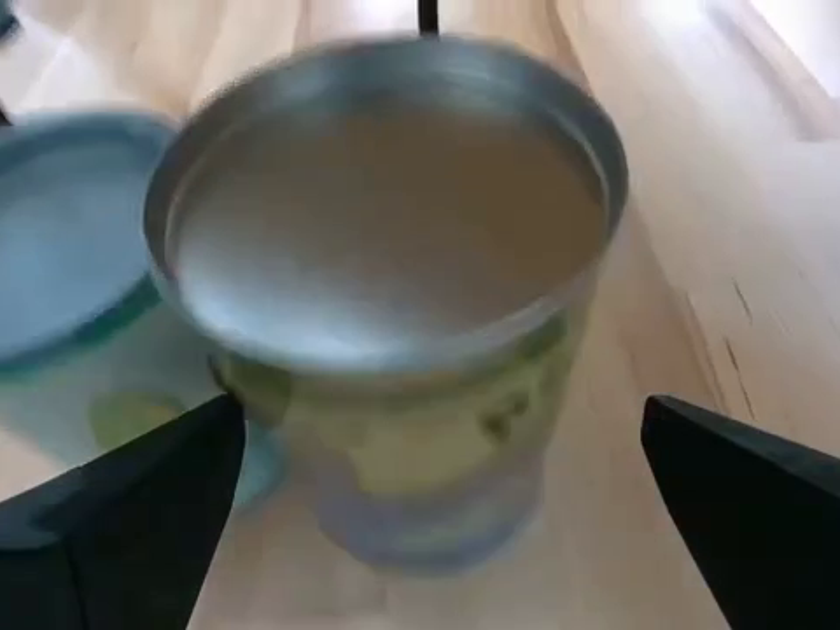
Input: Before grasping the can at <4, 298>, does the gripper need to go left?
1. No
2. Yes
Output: 2
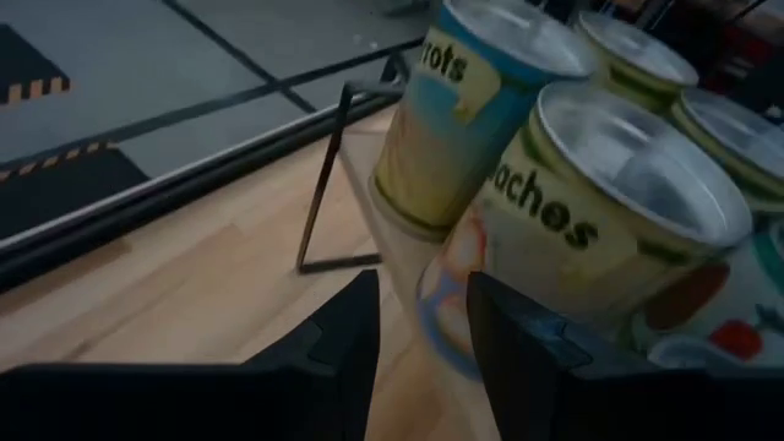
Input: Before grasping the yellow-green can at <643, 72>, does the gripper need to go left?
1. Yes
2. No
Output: 2
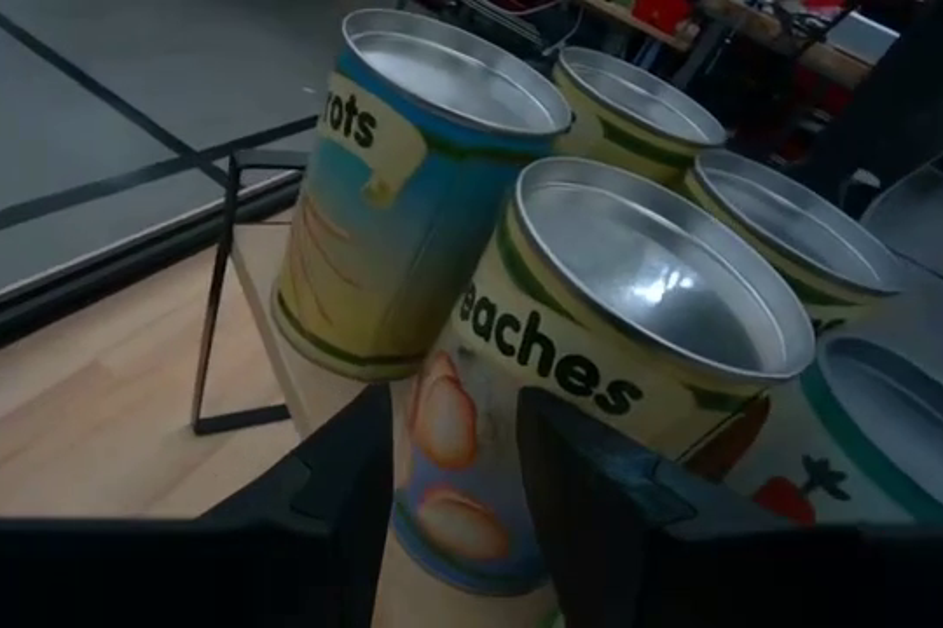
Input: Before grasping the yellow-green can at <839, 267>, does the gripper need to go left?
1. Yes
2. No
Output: 2
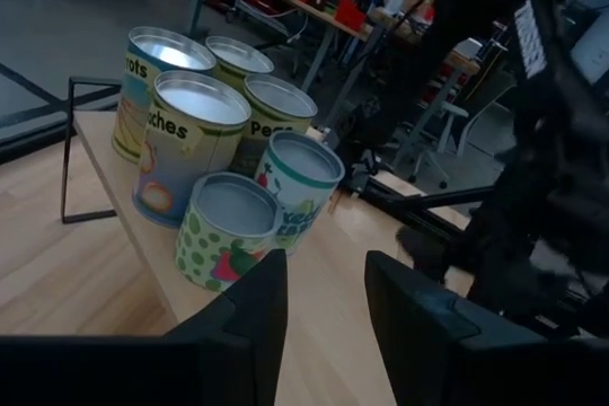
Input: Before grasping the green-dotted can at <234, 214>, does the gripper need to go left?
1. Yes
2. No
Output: 1
